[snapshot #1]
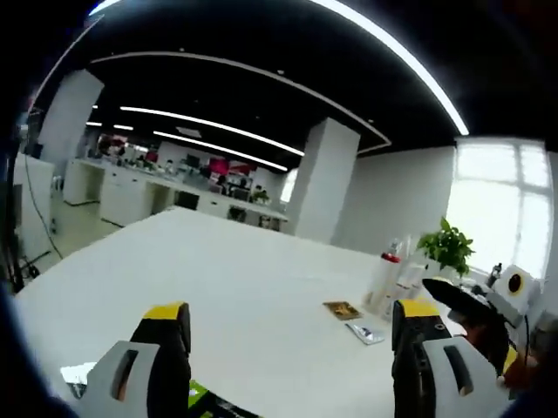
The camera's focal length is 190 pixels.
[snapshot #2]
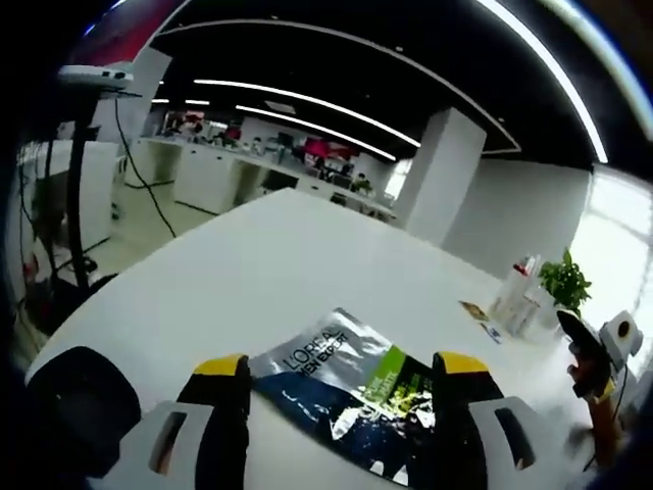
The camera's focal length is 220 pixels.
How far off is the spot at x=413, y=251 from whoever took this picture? About 69.4 centimeters
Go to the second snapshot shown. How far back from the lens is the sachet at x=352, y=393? About 12.2 centimeters
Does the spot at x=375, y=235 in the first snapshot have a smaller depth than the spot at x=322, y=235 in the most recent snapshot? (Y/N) N
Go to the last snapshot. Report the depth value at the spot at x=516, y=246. About 217.3 centimeters
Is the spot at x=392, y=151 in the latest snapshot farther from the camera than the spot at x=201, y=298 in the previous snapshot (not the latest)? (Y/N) Y
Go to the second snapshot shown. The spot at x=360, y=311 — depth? About 22.9 centimeters
